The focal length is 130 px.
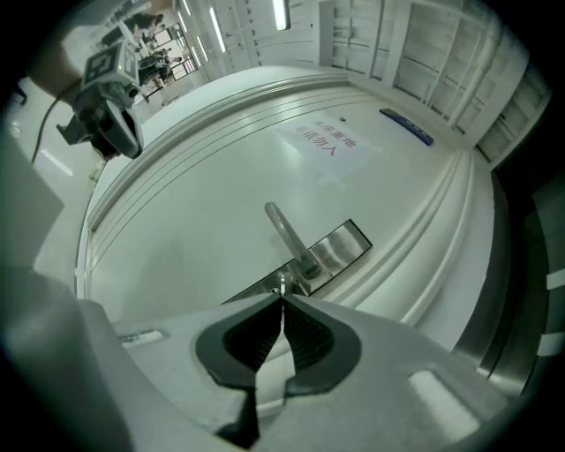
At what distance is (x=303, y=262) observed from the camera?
0.567 ft

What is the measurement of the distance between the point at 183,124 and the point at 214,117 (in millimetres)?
163

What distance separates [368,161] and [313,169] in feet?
0.529

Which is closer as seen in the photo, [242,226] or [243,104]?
[242,226]

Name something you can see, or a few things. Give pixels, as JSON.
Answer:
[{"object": "blade", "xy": [281, 287]}]

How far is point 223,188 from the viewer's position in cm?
31.9

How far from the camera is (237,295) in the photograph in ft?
0.709

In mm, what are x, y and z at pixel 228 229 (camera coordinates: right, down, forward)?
(-119, 11, 272)

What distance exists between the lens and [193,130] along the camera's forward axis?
481mm

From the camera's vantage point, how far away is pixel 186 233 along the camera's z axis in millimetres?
281

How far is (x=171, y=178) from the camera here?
0.376 m

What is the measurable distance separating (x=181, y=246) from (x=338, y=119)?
0.649m

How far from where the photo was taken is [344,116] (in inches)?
16.36

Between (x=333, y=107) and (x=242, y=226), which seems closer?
(x=242, y=226)

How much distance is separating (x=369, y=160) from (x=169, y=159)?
2.477 feet

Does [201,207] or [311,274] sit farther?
[201,207]

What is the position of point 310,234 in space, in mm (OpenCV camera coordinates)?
(50, 20, 249)

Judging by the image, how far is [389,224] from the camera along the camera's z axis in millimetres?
236
